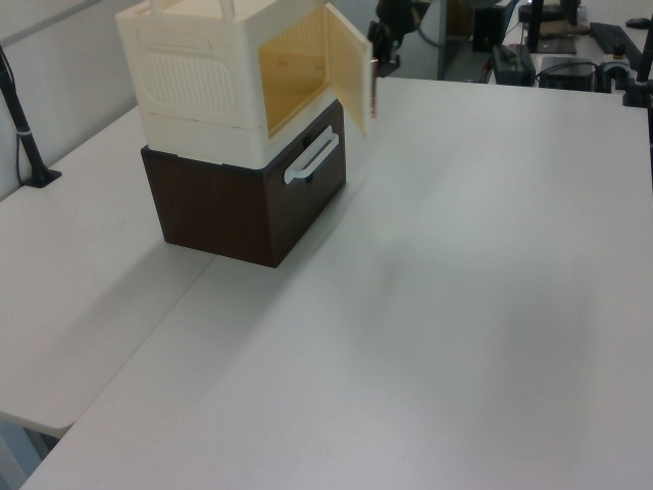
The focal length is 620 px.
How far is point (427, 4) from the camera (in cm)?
96.5
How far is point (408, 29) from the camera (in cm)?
96.7
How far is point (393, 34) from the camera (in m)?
0.974
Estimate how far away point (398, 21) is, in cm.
95.6
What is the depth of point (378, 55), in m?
1.021
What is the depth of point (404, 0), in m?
0.943
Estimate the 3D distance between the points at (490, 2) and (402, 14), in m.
0.167
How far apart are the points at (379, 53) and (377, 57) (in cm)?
0.8
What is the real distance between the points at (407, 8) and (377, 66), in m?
0.104
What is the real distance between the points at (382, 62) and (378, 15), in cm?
7.1
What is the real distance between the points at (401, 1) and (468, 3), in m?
0.138
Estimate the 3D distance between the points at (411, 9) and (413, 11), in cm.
0.6
